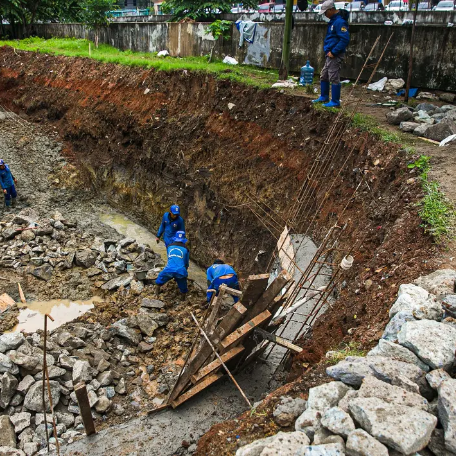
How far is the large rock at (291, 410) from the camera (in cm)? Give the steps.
Opposite edges: (273, 410), (304, 410)
Physical size ≈ 22.1 cm
Size in the image = 304 − 273 = 31 px
Focal length ≈ 410 px
Distance = focal length × physical size / size in the image = 410 × 22.1 / 31 = 292.3 cm
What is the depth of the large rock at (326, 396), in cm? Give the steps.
Opposite edges: (306, 404), (351, 388)
Physical size ≈ 31.7 cm
Size in the image = √((351 − 306)² + (404 − 388)²) = 48 px
Distance = focal length × physical size / size in the image = 410 × 31.7 / 48 = 270.8 cm
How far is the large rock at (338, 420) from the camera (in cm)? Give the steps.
Opposite edges: (324, 412), (353, 430)
Physical size ≈ 20.2 cm
Size in the image = √((353 − 324)² + (430 − 412)²) = 34 px
Distance = focal length × physical size / size in the image = 410 × 20.2 / 34 = 243.6 cm
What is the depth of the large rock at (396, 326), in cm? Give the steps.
Opposite edges: (410, 311), (383, 339)
Physical size ≈ 30.9 cm
Size in the image = √((410 − 383)² + (339 − 311)²) = 39 px
Distance = focal length × physical size / size in the image = 410 × 30.9 / 39 = 324.8 cm
